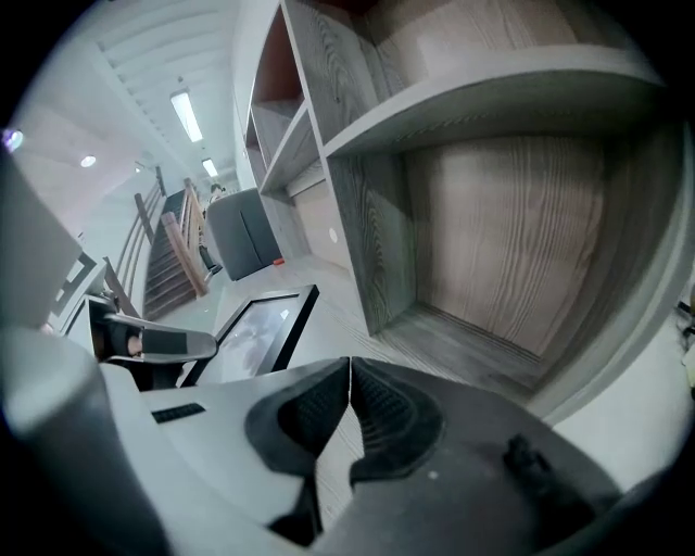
[INFO] viewer distance to the point at (503,287) (meters): 0.174
[INFO] lens-to-point at (375,416) distance (meters): 0.076
[INFO] foreground pick, the point at (375,133) vs the point at (295,130): point at (375,133)
[INFO] closer one (the point at (354,229), the point at (308,357)): point at (354,229)
